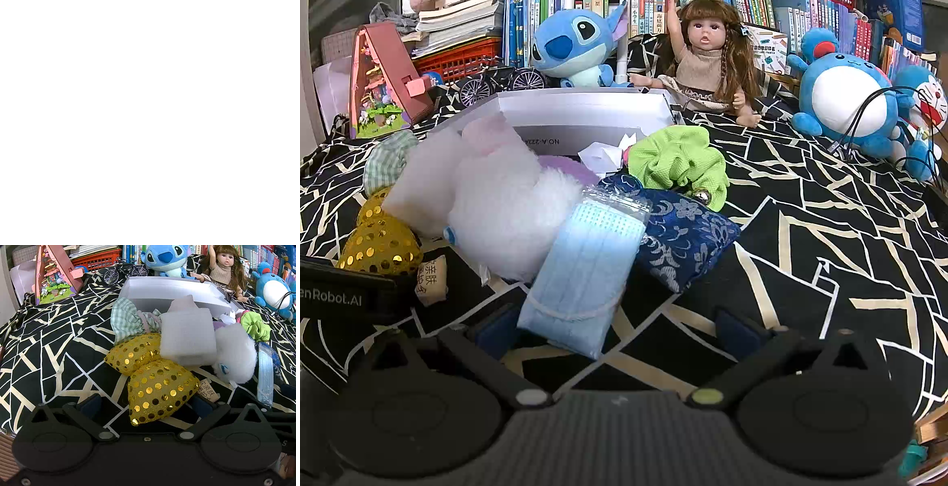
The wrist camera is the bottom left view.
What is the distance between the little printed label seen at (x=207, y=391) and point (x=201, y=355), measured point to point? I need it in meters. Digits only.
0.043
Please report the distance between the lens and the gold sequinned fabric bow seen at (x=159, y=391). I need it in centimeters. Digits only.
12.3
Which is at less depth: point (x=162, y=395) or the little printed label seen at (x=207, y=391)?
point (x=162, y=395)
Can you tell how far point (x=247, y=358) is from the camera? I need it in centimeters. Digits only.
13.8
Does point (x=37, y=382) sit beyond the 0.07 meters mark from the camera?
yes
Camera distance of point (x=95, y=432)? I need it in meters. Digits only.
0.060
